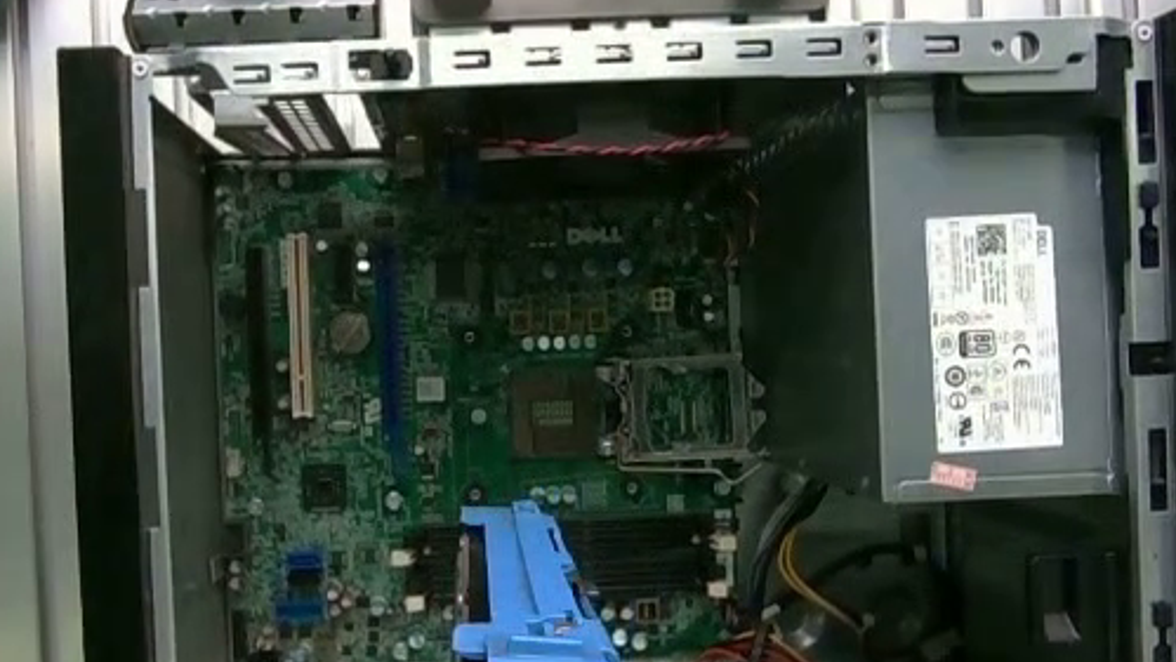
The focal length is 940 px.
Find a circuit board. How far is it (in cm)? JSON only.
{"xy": [439, 349], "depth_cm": 44.6}
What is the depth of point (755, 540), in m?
0.455
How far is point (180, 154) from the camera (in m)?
0.378
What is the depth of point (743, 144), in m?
0.304
